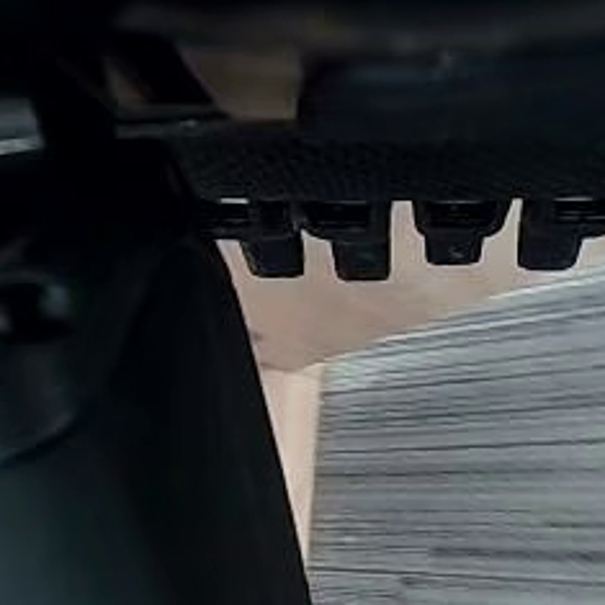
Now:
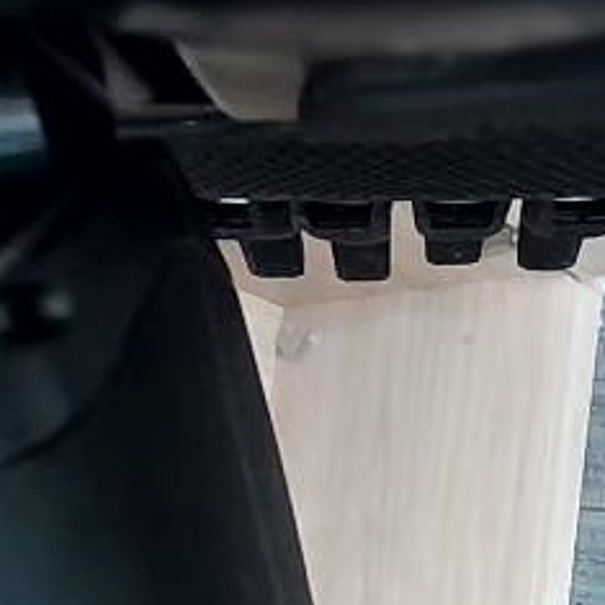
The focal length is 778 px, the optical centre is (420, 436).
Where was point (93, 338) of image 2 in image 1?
on the gripper
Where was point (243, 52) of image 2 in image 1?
on the gripper
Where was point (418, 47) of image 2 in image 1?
on the gripper
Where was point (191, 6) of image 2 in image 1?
on the gripper
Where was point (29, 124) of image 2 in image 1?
on the gripper
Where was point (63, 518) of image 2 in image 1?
on the gripper
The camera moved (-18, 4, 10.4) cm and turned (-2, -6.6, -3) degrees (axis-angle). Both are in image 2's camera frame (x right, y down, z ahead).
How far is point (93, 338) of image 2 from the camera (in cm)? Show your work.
Match in image 1: it moves with the camera, so can't triangulate
Depth ≈ 4.6 cm
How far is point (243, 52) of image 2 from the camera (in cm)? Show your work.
Match in image 1: it moves with the camera, so can't triangulate
Depth ≈ 5.5 cm
